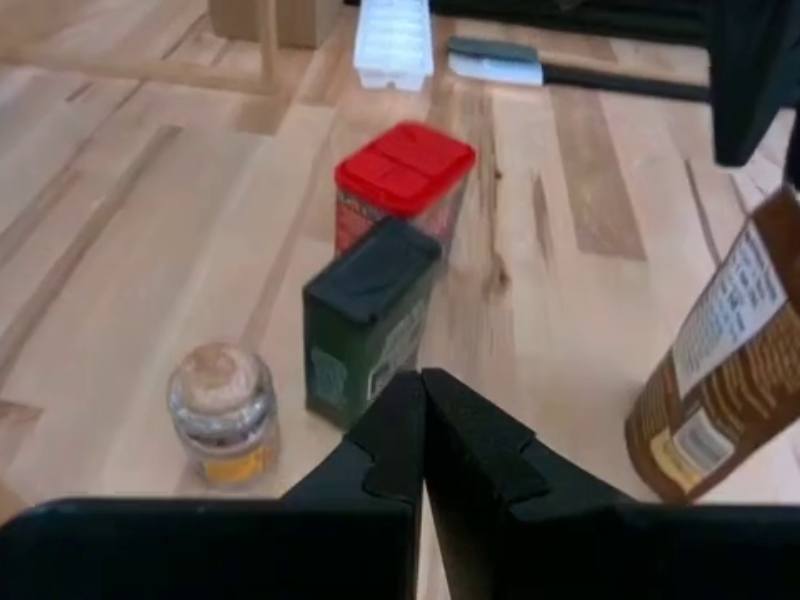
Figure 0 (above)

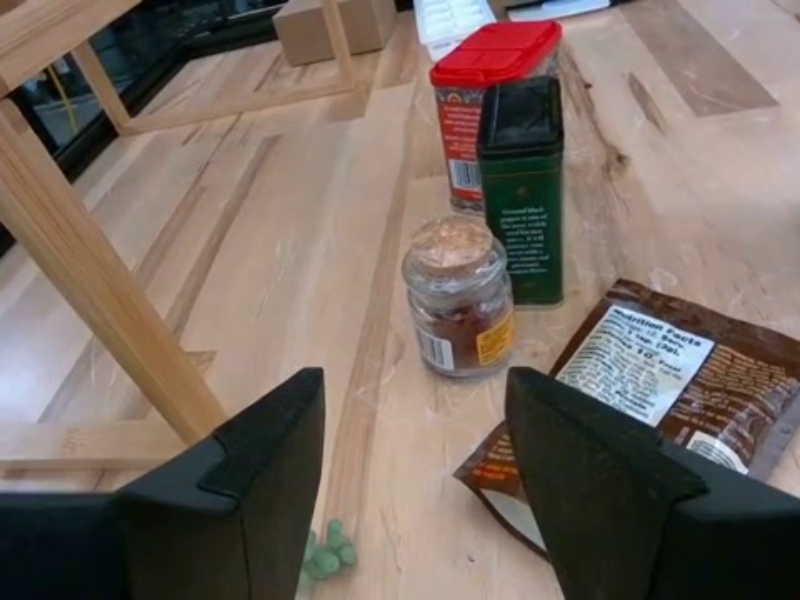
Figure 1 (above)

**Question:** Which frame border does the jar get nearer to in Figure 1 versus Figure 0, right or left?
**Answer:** right

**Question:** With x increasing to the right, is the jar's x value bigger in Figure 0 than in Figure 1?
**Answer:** no

